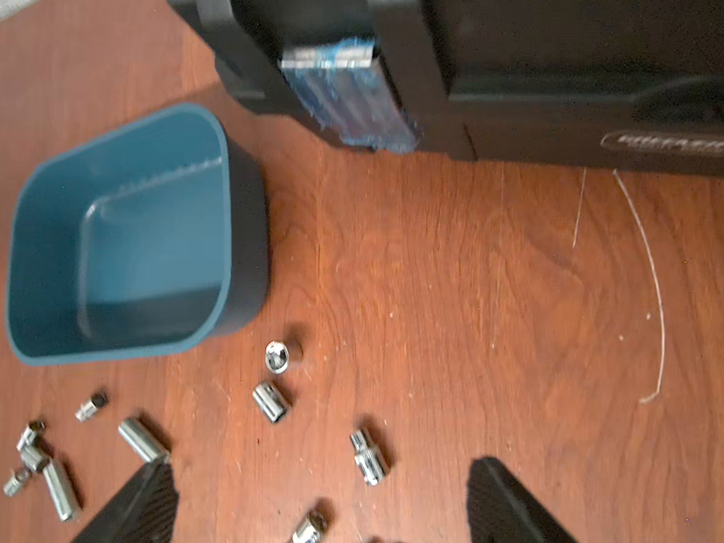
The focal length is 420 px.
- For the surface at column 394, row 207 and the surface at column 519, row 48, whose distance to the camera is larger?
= surface at column 394, row 207
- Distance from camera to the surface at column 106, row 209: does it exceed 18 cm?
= Yep.
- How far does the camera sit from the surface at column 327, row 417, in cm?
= 29.0
